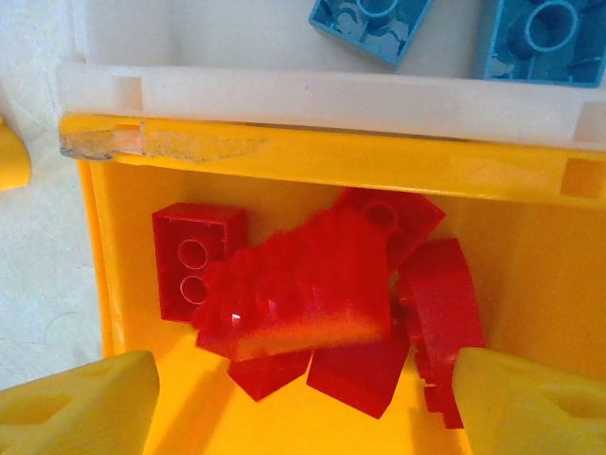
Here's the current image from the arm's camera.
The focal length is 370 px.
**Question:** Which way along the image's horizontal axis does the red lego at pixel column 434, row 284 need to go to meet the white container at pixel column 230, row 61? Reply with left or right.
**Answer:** left

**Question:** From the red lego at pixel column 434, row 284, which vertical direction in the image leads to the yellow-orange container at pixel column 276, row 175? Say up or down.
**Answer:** up

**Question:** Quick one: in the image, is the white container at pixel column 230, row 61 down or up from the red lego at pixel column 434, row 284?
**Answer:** up

